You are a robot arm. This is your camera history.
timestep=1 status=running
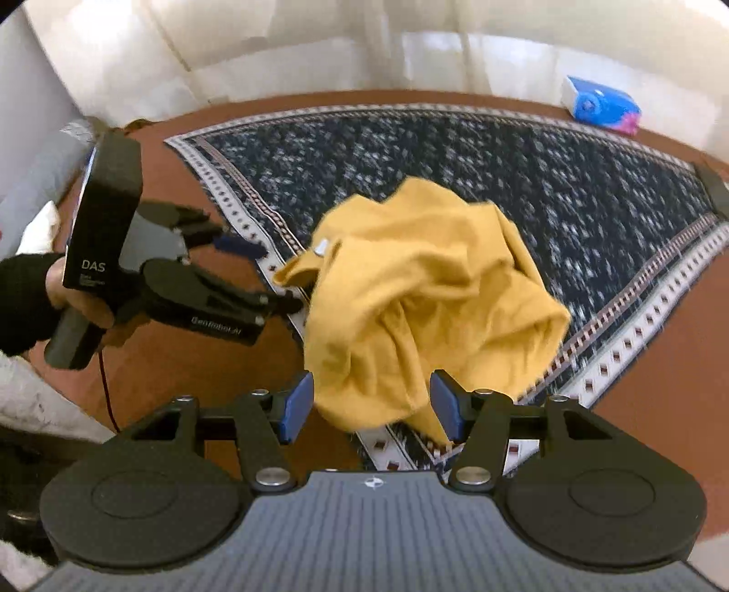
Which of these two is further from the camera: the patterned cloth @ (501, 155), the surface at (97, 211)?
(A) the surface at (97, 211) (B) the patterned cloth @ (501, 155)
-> (B) the patterned cloth @ (501, 155)
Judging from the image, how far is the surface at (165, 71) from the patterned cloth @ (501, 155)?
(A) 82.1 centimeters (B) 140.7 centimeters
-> (A) 82.1 centimeters
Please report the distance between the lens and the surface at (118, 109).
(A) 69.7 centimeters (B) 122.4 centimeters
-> (A) 69.7 centimeters
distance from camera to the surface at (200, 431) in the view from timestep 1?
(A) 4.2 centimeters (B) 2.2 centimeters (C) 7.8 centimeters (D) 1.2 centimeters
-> (C) 7.8 centimeters
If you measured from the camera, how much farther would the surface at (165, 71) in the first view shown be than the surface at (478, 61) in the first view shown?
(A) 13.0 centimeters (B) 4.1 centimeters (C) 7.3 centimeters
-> (A) 13.0 centimeters
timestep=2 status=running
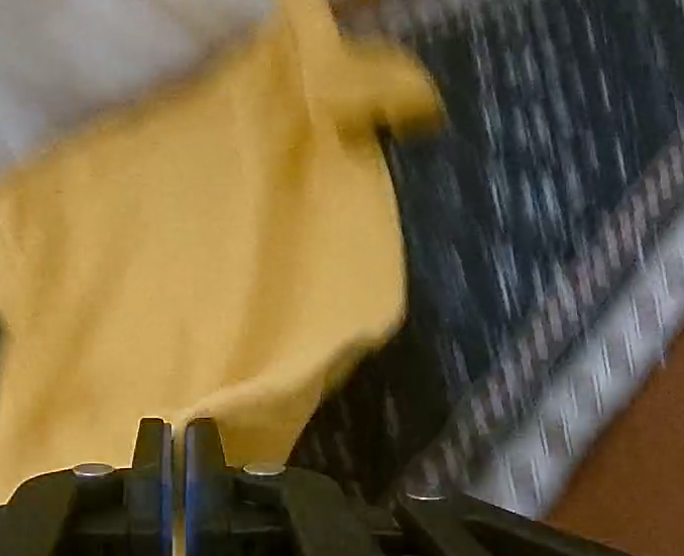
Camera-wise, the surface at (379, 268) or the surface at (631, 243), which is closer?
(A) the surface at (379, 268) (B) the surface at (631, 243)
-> (B) the surface at (631, 243)
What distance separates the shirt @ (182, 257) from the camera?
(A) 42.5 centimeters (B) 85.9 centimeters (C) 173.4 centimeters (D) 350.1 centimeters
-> (A) 42.5 centimeters
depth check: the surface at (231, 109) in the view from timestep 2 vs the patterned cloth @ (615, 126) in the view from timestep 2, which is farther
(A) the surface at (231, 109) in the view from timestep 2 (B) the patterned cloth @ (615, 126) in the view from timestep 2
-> (A) the surface at (231, 109) in the view from timestep 2
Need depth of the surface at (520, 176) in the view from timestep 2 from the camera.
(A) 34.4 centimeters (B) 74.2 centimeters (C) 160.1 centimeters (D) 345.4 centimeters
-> (A) 34.4 centimeters
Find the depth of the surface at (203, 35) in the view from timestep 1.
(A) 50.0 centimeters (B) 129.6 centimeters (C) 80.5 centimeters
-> (A) 50.0 centimeters
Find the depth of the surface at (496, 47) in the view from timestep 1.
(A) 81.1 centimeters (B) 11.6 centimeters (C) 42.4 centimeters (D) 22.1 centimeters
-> (C) 42.4 centimeters
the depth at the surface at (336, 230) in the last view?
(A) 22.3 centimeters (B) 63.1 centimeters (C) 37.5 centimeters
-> (C) 37.5 centimeters
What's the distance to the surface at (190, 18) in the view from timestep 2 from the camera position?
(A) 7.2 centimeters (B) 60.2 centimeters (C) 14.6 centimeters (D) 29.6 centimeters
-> (B) 60.2 centimeters
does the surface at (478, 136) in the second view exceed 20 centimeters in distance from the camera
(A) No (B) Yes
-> (B) Yes
